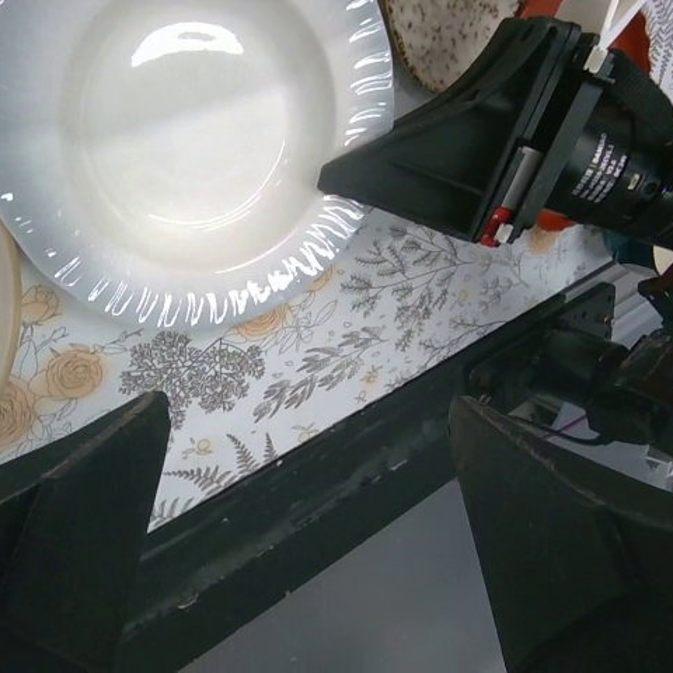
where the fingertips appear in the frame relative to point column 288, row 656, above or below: above
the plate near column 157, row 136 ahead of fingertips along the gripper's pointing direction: 15.8 centimetres
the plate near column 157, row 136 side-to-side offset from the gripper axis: left: 7.3 centimetres
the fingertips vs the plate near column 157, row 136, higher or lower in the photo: lower
